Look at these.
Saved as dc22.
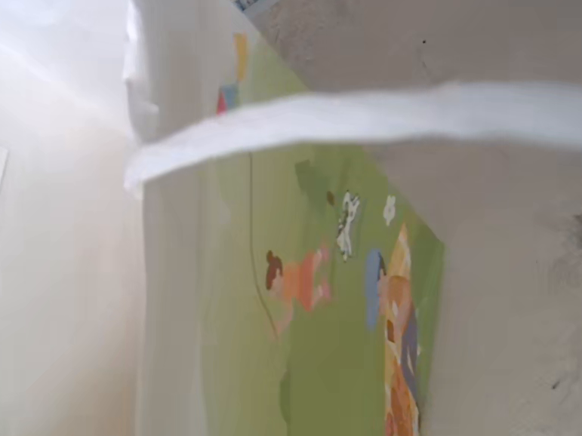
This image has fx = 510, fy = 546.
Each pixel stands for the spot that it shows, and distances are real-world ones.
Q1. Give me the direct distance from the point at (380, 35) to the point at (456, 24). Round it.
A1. about 5 centimetres

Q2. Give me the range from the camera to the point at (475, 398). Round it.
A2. about 32 centimetres

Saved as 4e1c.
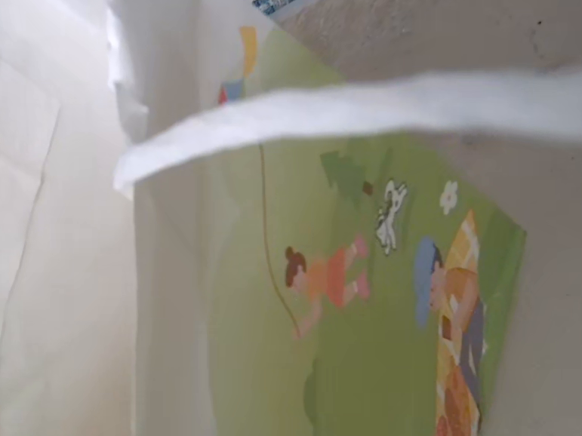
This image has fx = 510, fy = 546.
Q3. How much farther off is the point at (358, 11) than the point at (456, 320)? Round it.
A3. about 21 centimetres

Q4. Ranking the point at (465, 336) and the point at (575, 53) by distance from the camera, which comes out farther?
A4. the point at (575, 53)

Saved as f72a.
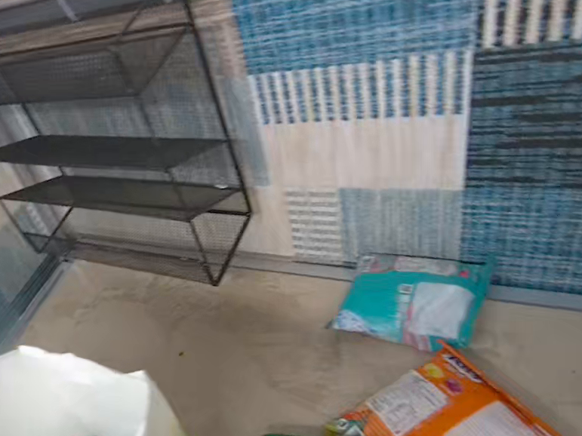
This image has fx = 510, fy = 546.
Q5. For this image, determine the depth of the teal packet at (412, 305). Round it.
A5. about 61 centimetres

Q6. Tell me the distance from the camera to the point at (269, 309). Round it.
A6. about 69 centimetres

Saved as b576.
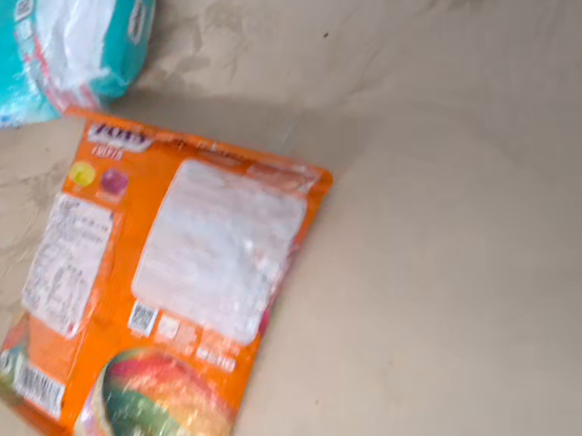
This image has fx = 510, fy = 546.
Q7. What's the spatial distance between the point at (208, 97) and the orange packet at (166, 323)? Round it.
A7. about 11 centimetres

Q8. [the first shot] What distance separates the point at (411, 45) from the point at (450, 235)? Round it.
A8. about 15 centimetres

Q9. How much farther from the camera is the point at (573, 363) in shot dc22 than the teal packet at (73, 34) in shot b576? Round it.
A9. 6 centimetres

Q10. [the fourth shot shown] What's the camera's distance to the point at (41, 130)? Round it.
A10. about 29 centimetres

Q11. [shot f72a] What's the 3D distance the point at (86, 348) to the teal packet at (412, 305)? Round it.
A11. about 43 centimetres

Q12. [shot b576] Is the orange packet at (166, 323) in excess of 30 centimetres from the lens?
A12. no

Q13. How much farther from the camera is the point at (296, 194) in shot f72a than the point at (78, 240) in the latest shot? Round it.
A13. 47 centimetres

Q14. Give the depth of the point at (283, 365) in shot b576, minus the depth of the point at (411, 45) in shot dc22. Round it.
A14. -21 centimetres

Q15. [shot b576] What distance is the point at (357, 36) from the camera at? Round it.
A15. about 26 centimetres

